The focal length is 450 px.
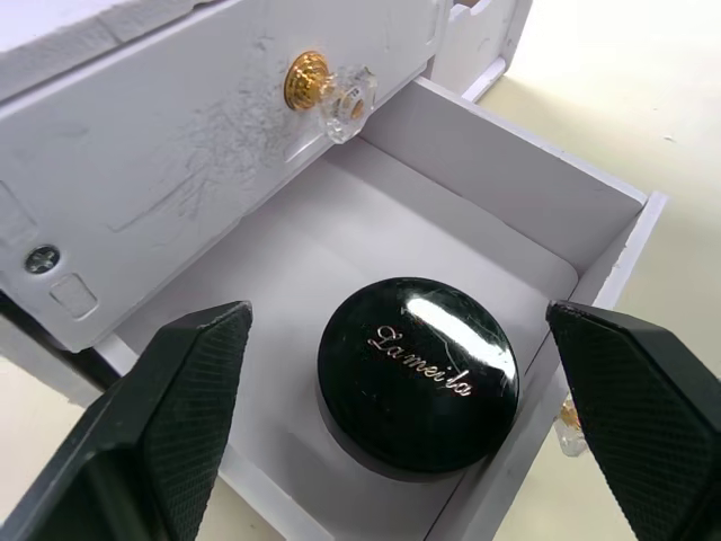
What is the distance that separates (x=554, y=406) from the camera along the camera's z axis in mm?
92

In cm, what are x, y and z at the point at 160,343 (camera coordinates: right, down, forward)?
(-3.0, 1.1, 6.8)

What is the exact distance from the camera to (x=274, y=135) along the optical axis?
0.108 meters

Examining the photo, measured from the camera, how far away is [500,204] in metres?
0.173

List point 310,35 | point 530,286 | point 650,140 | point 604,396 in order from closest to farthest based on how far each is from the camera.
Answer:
1. point 604,396
2. point 310,35
3. point 530,286
4. point 650,140

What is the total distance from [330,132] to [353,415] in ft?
0.216

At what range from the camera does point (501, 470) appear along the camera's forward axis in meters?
0.096

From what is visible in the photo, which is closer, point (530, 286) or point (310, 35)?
point (310, 35)

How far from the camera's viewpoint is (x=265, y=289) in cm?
15.2

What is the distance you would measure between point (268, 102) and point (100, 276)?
0.167 feet

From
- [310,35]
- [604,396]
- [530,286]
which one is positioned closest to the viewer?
[604,396]

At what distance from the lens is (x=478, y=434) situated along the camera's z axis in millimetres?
93

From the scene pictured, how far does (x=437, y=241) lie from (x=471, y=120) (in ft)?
0.150

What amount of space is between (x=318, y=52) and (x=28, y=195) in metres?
0.068

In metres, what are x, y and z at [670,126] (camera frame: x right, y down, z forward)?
(0.177, -0.080, 0.249)

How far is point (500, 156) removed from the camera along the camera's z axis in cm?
15.9

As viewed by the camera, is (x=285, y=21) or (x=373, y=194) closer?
(x=285, y=21)

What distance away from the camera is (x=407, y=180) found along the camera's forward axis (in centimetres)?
18.7

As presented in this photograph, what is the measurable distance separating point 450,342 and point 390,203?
97 mm

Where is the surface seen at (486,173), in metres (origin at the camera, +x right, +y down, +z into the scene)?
(0.048, -0.036, 0.168)

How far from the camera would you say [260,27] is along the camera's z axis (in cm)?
8.8

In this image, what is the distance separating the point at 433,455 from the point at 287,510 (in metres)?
0.033

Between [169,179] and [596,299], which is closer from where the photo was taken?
[169,179]
